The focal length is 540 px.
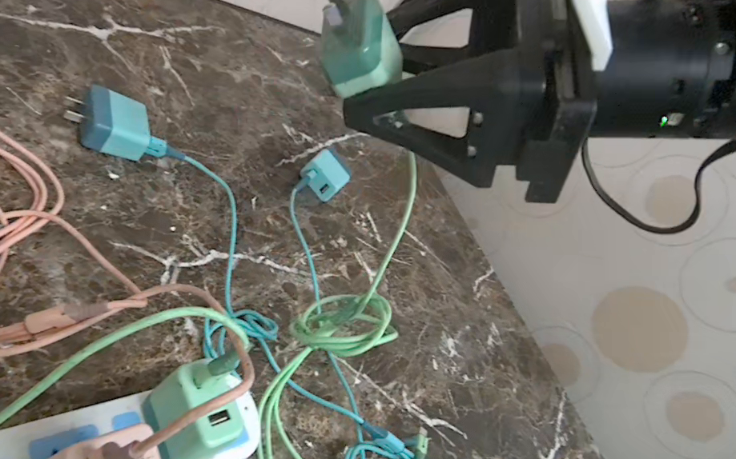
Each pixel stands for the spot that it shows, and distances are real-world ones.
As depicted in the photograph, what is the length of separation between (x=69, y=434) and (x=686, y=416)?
29.40 inches

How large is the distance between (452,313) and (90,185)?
0.421 meters

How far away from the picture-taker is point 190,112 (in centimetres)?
47.8

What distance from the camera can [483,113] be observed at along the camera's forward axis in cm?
24.4

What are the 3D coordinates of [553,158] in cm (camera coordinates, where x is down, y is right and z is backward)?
(-2.8, 7.6, -25.2)

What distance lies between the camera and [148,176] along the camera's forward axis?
397mm

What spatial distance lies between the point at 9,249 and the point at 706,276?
75.5 cm

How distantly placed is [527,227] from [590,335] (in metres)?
0.160

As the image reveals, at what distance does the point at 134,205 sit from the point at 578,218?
62.2 cm

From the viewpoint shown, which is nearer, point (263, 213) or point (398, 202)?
point (263, 213)

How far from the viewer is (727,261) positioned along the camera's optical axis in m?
0.723

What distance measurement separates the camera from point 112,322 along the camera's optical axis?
312mm

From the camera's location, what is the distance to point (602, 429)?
31.43 inches

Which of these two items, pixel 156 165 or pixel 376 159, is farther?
pixel 376 159

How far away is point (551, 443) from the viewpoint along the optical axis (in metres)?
0.646

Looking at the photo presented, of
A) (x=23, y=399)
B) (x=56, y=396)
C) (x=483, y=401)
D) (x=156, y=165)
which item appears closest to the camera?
(x=23, y=399)

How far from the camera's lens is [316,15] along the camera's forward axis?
0.808m

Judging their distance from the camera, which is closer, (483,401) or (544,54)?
(544,54)

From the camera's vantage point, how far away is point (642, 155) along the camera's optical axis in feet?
2.503

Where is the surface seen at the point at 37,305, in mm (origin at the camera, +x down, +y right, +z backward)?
(41, -192, -281)

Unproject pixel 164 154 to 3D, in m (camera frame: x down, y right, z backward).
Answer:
(-0.056, -0.163, -0.406)

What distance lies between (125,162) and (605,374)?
2.237 feet

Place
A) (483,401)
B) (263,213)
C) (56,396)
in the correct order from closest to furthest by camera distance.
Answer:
(56,396)
(263,213)
(483,401)
